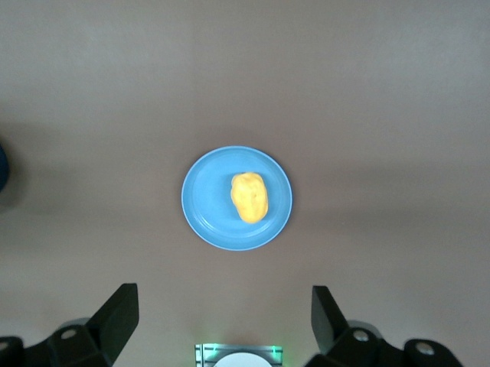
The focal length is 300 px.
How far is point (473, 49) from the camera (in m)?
0.469
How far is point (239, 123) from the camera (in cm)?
51.3
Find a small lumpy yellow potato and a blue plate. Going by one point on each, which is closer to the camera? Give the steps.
Small lumpy yellow potato: at (249, 191), depth ≈ 49.1 cm
Blue plate: at (210, 210), depth ≈ 55.2 cm
Compare the depths: 49.1 < 55.2
Answer: small lumpy yellow potato
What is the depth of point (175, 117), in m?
0.514
